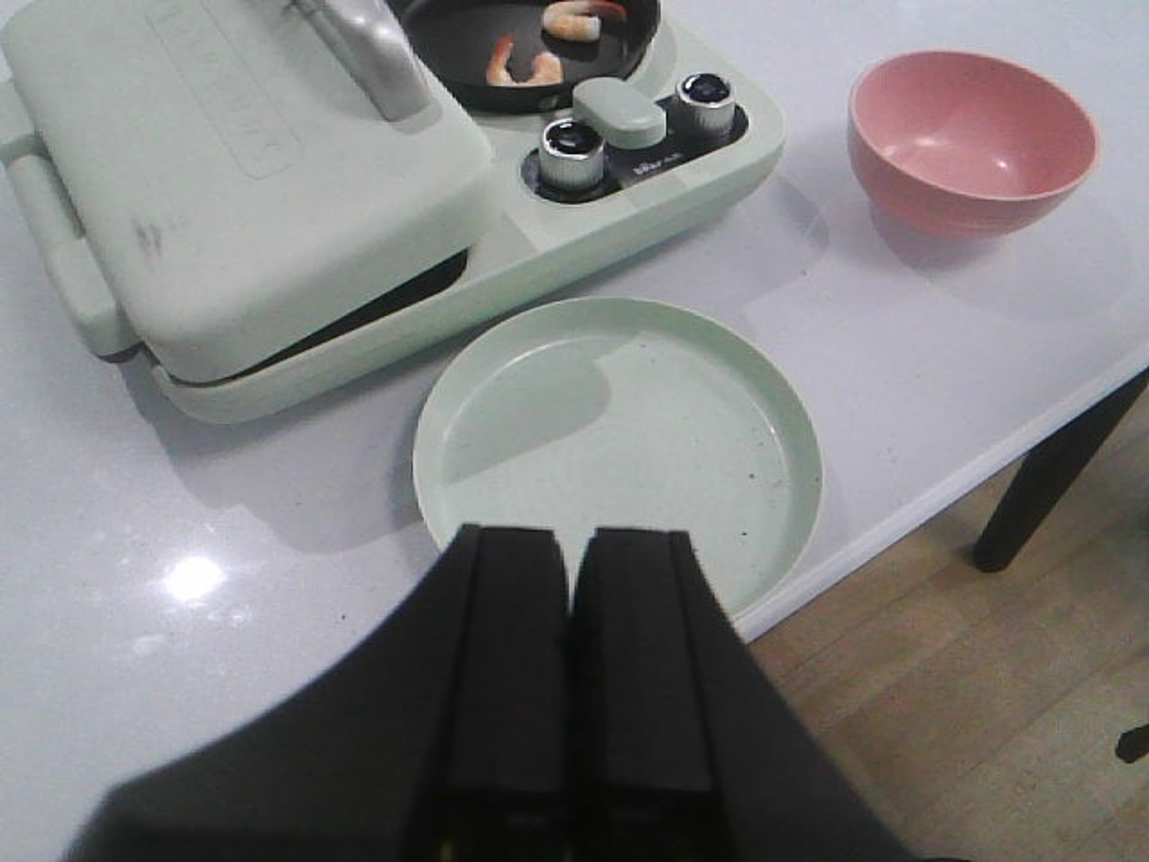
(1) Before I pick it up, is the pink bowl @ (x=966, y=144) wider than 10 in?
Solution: no
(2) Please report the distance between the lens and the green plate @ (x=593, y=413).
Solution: 431 mm
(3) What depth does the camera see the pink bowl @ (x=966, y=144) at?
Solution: 551 mm
